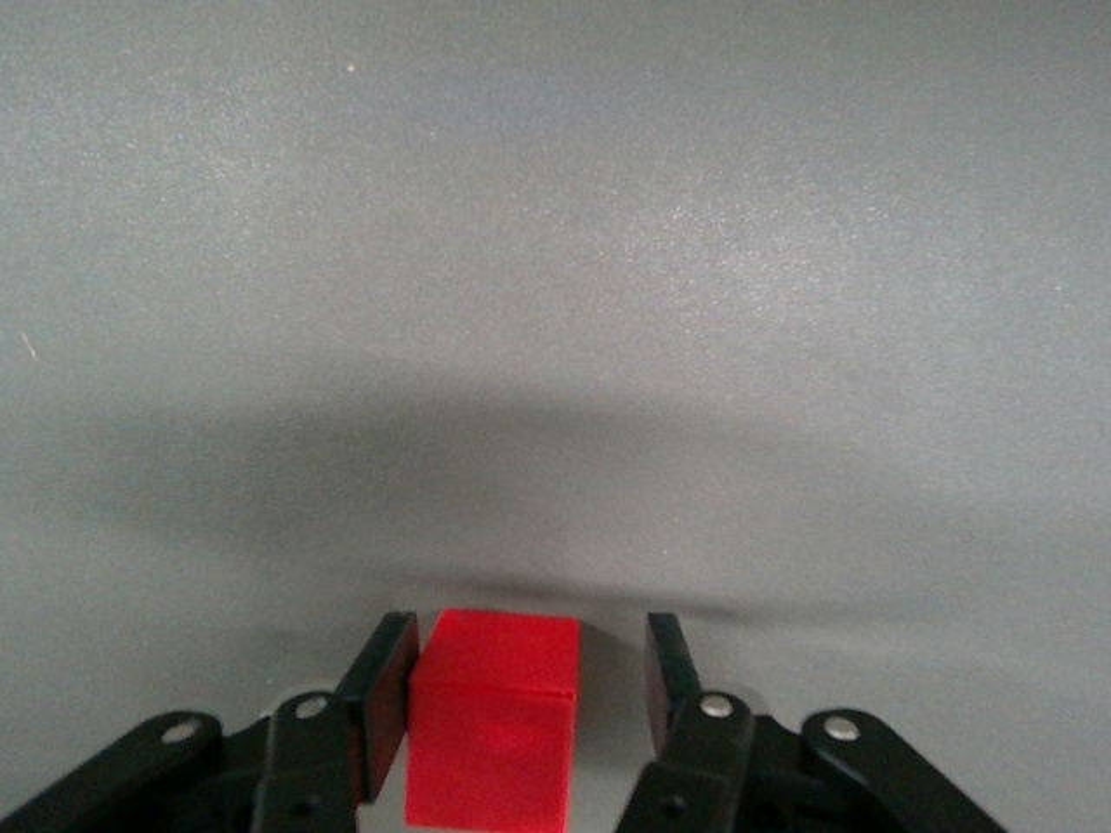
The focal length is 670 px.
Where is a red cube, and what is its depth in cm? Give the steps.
Location: (495, 675)
Endpoints: (409, 715), (573, 728)
Size in pixels = √((573 − 409)² + (728 − 715)²) = 165 px
Physical size ≈ 3.4 cm
Depth = focal length × physical size / size in pixels = 670 × 3.4 / 165 = 13.8 cm
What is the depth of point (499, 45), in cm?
15.5
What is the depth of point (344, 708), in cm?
11.7
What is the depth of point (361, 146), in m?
0.16
